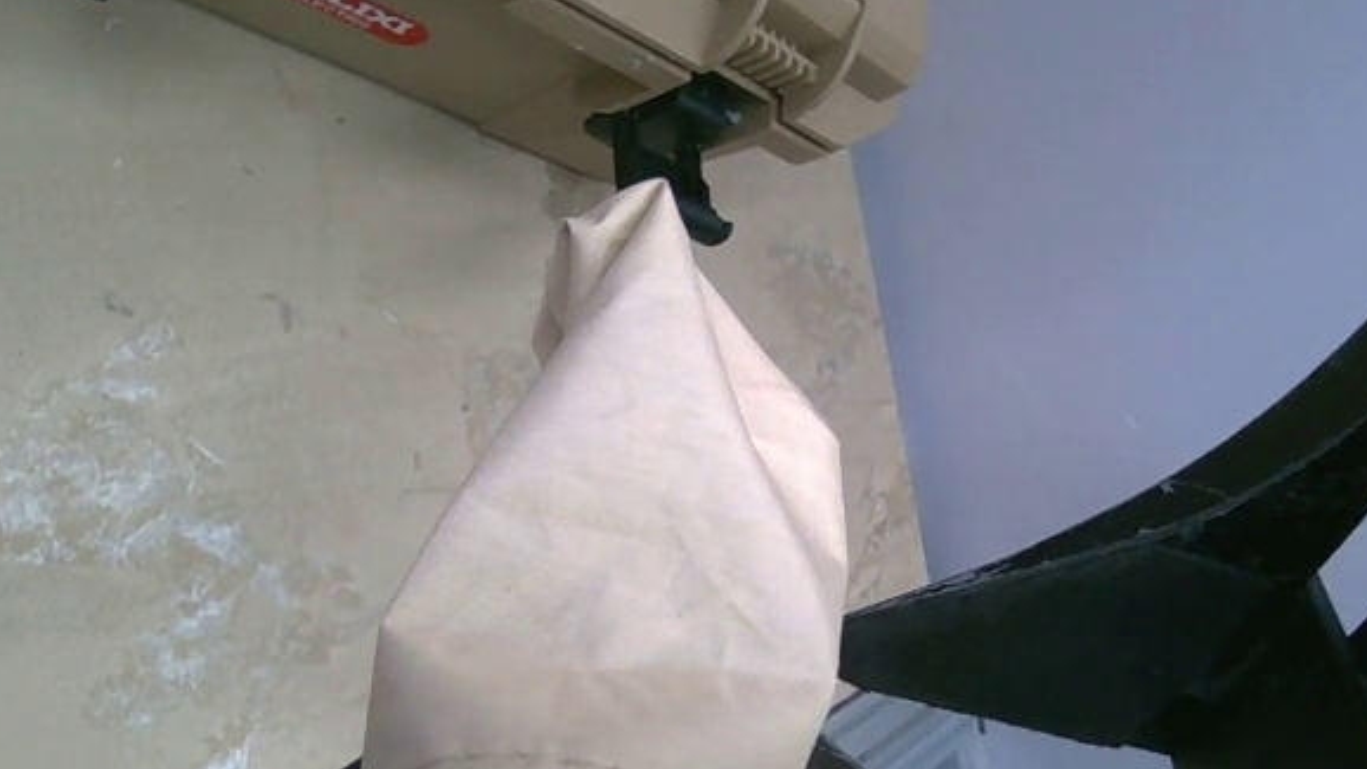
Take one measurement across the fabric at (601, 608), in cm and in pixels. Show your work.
True size ≈ 3.5 cm
Endpoints: (422, 554), (836, 680)
Size in the image = sqrt((836 - 422)^2 + (680 - 554)^2) = 433 px
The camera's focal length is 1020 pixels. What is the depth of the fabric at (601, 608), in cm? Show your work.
Depth = focal length * true size / size in the image = 1020 * 3.5 / 433 = 8.2 cm
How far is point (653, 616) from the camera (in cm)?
7.9
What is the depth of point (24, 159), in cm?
40.3
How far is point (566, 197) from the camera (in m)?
0.59
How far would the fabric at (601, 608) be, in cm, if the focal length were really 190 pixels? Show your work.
Depth = focal length * true size / size in the image = 190 * 3.5 / 433 = 1.5 cm
